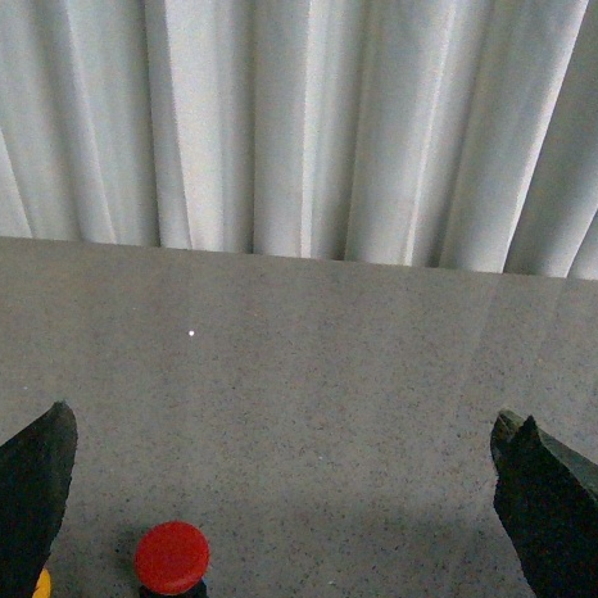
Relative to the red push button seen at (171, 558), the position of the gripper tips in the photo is higher.
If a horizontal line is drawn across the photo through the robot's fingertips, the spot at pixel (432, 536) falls below it.
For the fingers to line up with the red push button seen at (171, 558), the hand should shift 4.0 cm left.
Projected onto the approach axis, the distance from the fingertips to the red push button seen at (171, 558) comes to 8.2 cm.
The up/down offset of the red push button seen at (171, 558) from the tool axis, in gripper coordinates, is 16.3 cm down.
